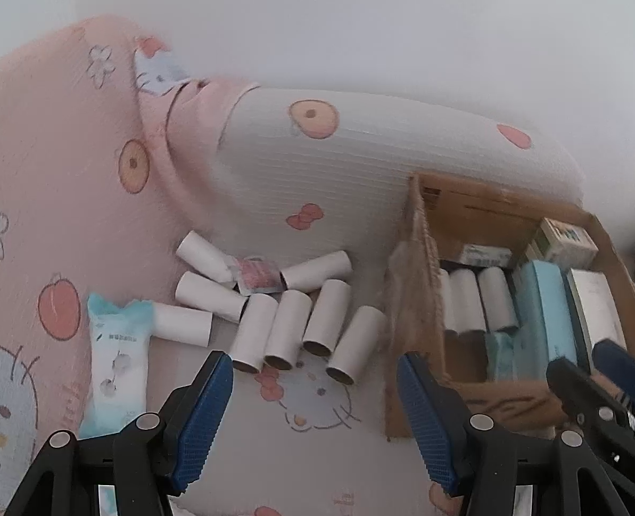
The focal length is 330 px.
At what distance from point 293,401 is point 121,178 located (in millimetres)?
356

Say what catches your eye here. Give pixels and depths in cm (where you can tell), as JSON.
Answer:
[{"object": "wipes packet", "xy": [118, 355], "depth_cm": 30.3}, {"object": "pink quilt", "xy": [7, 185]}]

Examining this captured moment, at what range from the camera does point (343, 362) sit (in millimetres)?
367

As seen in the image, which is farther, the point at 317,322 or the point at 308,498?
the point at 317,322

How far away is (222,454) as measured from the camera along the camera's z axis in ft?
1.039

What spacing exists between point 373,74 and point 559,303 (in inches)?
15.48

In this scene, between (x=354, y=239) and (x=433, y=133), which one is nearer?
(x=433, y=133)

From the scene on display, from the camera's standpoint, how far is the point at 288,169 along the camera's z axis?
1.308 ft

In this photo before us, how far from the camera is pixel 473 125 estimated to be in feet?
1.159

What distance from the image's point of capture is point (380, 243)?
45.8 cm

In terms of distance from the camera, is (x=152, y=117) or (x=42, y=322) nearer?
(x=42, y=322)

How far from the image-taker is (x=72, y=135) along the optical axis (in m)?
0.287

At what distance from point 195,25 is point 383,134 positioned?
1.078 ft

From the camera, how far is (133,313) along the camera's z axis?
1.096ft

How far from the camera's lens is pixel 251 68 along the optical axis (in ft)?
1.398

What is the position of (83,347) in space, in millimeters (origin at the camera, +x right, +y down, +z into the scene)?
(-275, 101, 302)

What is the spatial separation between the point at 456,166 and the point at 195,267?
36.8 centimetres

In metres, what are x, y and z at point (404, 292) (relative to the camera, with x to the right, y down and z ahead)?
(0.090, 0.035, 0.328)
